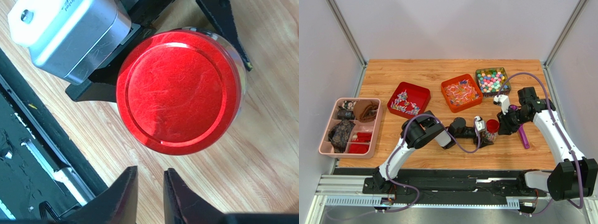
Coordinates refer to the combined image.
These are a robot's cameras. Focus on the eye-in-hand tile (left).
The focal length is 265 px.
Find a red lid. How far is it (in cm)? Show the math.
Pixel: (177, 91)
Endpoints: (159, 152), (199, 28)
Size in the image = √((199 − 159)² + (152 − 28)²) = 130 px
True size ≈ 6.3 cm
Depth = focal length × true size ÷ size in the image = 265 × 6.3 ÷ 130 = 12.8 cm
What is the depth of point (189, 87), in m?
0.127
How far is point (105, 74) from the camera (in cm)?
19.1
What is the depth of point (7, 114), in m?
0.331
